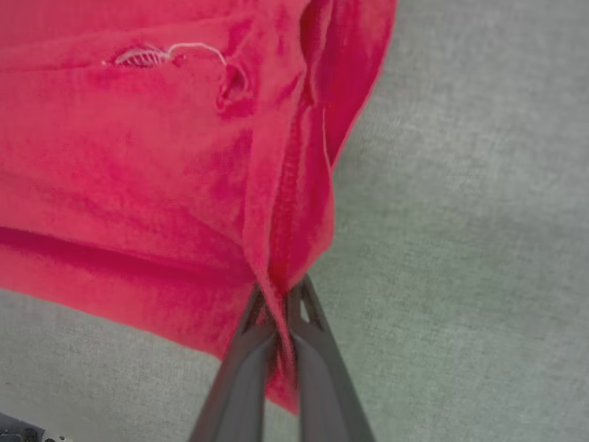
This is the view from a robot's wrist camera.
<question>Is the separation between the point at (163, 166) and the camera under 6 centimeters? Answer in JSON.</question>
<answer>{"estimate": false}</answer>
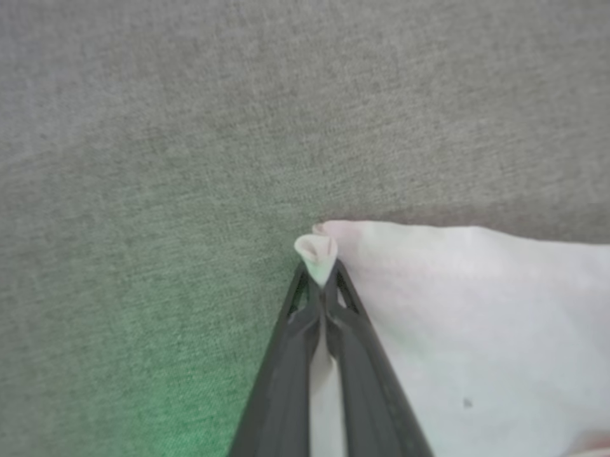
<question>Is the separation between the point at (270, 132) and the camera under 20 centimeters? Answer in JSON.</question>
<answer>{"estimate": true}</answer>
